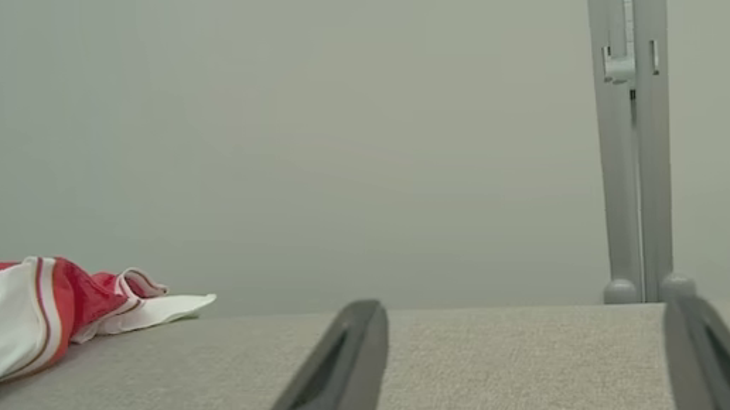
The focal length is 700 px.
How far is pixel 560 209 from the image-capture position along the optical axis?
768 millimetres

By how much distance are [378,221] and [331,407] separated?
768 mm

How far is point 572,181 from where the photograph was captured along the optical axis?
752 mm

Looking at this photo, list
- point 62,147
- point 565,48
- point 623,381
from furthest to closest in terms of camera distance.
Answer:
point 62,147 → point 565,48 → point 623,381

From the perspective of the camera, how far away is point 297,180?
0.87m

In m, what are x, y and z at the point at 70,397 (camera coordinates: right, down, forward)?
(-0.191, 0.129, 0.491)

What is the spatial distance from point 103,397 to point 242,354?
0.291 ft

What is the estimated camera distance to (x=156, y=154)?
92.9 centimetres

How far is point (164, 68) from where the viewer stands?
0.88 metres

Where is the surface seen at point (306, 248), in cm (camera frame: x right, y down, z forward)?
(-6.9, 5.6, 90.3)

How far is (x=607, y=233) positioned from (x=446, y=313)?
317 mm

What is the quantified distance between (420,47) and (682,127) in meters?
0.29

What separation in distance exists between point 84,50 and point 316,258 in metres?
0.36

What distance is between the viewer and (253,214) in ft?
2.99

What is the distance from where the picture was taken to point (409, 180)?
82.1 centimetres

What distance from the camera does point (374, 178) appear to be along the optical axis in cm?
83.6

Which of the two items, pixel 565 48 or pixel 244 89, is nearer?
pixel 565 48

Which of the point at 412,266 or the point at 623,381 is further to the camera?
the point at 412,266

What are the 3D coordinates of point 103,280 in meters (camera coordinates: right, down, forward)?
(-0.235, 0.072, 0.693)

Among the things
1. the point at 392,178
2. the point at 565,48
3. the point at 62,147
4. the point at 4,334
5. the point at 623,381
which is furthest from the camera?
the point at 62,147

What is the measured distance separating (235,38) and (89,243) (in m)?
0.37

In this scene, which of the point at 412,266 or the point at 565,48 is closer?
the point at 565,48

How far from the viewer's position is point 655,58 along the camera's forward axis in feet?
2.25
